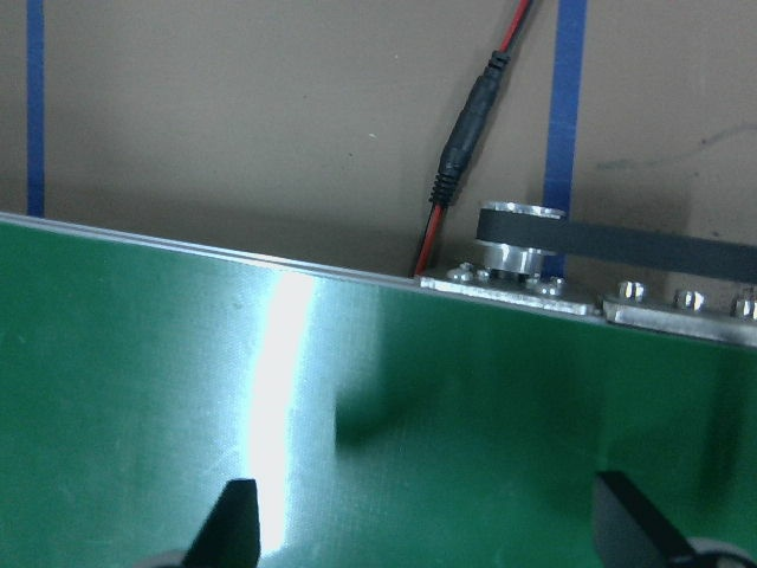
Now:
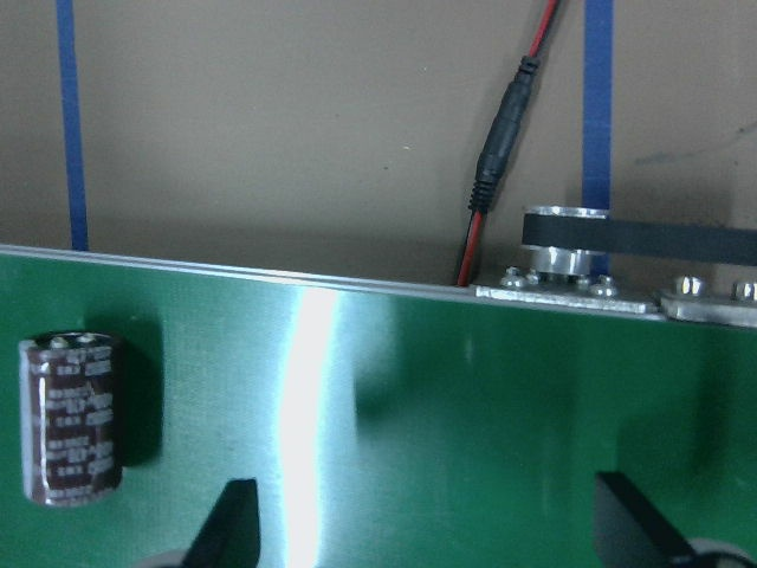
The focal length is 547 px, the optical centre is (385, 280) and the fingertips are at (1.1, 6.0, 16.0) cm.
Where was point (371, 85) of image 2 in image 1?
[341, 69]
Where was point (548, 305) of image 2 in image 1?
[490, 301]
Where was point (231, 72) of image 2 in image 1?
[199, 45]
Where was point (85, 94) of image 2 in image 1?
[52, 56]
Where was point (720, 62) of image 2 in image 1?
[688, 71]
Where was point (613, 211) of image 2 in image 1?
[572, 212]
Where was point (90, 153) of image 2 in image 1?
[52, 117]
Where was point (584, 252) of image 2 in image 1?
[536, 251]
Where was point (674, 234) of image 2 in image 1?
[628, 240]
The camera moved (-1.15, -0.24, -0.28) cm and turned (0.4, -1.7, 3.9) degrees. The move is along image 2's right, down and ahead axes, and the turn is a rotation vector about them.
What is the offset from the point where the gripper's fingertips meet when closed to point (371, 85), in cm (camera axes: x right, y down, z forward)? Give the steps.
In image 1: (341, 69)
Lens distortion: small
Corrected for the turn = (341, 69) rotated by (-0.4, 1.7, -3.9) degrees = (343, 77)
Disparity in x = 343 - 371 = -28 px
Pixels from centre = 343 - 385 = -42 px
Depth = (focal length × move right - pixels from centre × move ahead) / disparity = (547 × (-1.15) - (-42) × (-0.28)) / (-28) = (-629.05 - 11.76) / (-28) = -640.81 / (-28) = 22.9 cm
Right of the camera = (x - centre x) × depth / focal length = (371 - 385) × 22.9 / 547 = -0.6 cm
Down from the camera = (y - centre y) × depth / focal length = (85 - 280) × 22.9 / 547 = -8.2 cm
From the fingertips = (right, down, depth) - fingertips = (-0.6, -8.2, 22.9) - (1.1, 6.0, 16.0) = (-1.7, -14.2, 6.9) cm
Is that point where the fingertips would close? no
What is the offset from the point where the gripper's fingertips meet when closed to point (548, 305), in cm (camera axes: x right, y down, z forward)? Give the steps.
In image 1: (490, 301)
Lens distortion: small
Corrected for the turn = (490, 301) rotated by (-0.4, 1.7, -3.9) degrees = (508, 297)
Disparity in x = 508 - 548 = -40 px
Pixels from centre = 508 - 385 = 123 px
Depth = (focal length × move right - pixels from centre × move ahead) / disparity = (547 × (-1.15) - 123 × (-0.28)) / (-40) = (-629.05 - (-34.44)) / (-40) = -594.61 / (-40) = 14.9 cm
Right of the camera = (x - centre x) × depth / focal length = (548 - 385) × 14.9 / 547 = 4.4 cm
Down from the camera = (y - centre y) × depth / focal length = (305 - 280) × 14.9 / 547 = 0.7 cm
From the fingertips = (right, down, depth) - fingertips = (4.4, 0.7, 14.9) - (1.1, 6.0, 16.0) = (3.3, -5.3, -1.1) cm
Is that point where the fingertips would close? no
